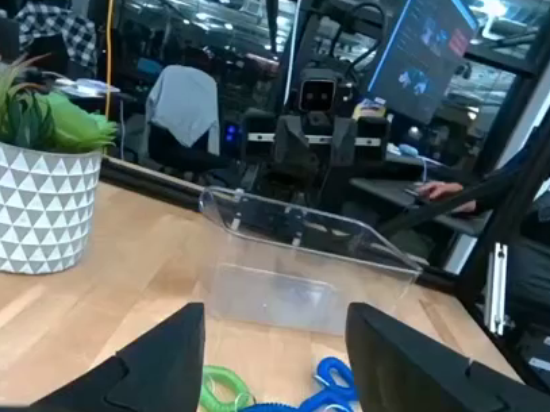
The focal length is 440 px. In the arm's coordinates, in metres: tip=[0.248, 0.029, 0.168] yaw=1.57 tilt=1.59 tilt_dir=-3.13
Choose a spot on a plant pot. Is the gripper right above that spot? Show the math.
Plant pot: pixel (25, 204)
Going straight down, the gripper lands: below the picture
Error right in the picture ≈ -0.177 m
Error up in the picture ≈ 0.292 m
Picture right, in the arm's axes = (cos(yaw), sin(yaw)) = (cos(1.57), sin(1.57)) = (0.001, 1.000)
Picture up, in the arm's axes = (-sin(yaw), cos(yaw)) = (-1.000, 0.001)
Move = error right · picture right + error up · picture up = -0.177 · (0.001, 1.000) + 0.292 · (-1.000, 0.001) = (-0.292, -0.177) m
New position = tip + move = (0.248, 0.029) + (-0.292, -0.177) = (-0.044, -0.148) m
Distance to move = √((-0.292)² + (-0.177)²) = 0.341 m
Lined up (within 0.02 m)? 0.341 ≥ 0.02, so no
